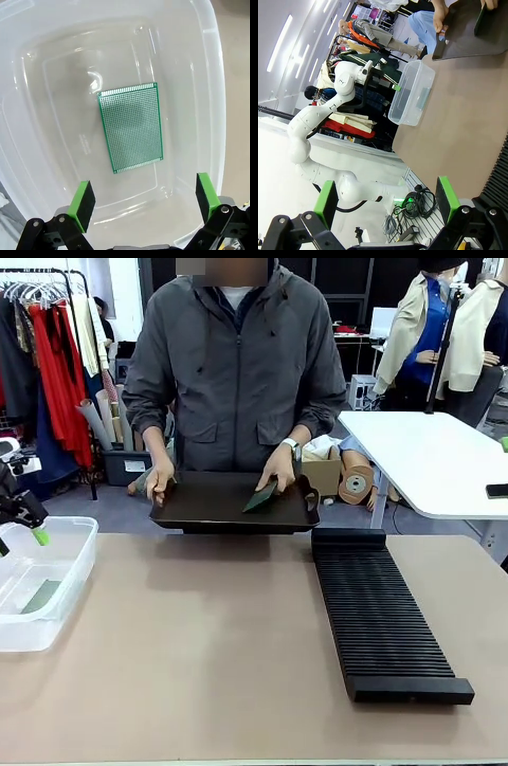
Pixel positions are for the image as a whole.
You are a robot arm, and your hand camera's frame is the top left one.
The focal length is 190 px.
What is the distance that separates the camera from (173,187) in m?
0.320

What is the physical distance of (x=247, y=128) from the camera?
329mm

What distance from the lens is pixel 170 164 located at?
0.300m

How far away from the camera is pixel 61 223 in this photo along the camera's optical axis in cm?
8.6

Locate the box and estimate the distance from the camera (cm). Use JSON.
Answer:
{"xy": [213, 98], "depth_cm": 16.9}

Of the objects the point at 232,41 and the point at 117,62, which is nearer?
the point at 117,62

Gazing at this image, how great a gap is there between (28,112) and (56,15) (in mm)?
124

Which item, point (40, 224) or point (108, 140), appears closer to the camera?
point (40, 224)

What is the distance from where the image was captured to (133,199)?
0.996 feet

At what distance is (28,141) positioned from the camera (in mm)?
229

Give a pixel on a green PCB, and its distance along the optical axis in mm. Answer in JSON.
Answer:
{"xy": [130, 127], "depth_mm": 259}

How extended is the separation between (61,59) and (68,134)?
0.096 m

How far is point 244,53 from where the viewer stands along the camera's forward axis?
27.0 cm

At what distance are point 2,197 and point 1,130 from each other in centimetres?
152.8

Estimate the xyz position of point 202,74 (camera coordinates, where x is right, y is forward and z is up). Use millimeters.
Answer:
(75, 168, 50)

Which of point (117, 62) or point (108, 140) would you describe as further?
point (108, 140)

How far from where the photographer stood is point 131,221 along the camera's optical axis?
32.2cm

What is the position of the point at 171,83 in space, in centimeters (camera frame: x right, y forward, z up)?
(6.5, 25.5, 5.9)

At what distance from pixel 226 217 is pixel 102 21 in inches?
9.05
